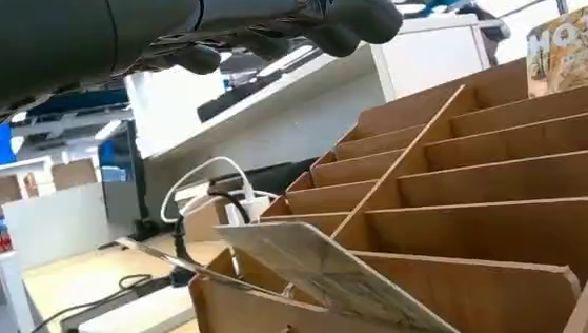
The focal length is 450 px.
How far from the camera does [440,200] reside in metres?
0.186

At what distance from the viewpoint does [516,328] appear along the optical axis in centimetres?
11.5

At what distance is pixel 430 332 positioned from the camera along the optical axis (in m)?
0.111

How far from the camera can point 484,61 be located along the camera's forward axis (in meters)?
0.615

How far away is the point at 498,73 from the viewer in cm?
22.8
